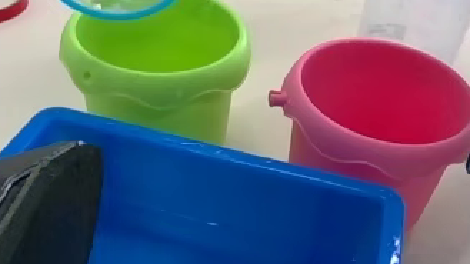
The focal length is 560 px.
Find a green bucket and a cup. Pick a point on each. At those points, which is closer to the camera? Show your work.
Green bucket: pixel (143, 86), depth ≈ 31.5 cm
Cup: pixel (416, 10), depth ≈ 46.6 cm
Depths: 31.5 < 46.6
Closer: green bucket
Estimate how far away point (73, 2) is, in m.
0.305
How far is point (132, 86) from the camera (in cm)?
31.3
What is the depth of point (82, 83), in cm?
31.8
